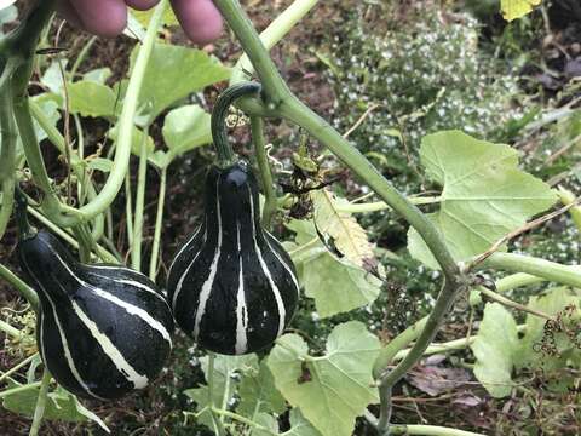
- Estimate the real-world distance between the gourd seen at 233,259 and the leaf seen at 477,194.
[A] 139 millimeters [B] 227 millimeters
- A
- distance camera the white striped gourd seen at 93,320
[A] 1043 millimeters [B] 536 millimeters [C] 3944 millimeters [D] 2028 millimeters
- B
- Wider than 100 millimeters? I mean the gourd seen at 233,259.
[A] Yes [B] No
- B
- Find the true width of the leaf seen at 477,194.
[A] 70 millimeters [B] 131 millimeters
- A
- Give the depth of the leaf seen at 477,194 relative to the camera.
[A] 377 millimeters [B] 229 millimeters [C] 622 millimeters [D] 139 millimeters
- C
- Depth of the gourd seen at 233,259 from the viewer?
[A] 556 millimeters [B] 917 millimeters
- A
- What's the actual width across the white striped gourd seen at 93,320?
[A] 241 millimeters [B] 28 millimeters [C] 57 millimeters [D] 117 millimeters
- C
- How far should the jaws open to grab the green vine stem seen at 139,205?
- 5 millimeters.
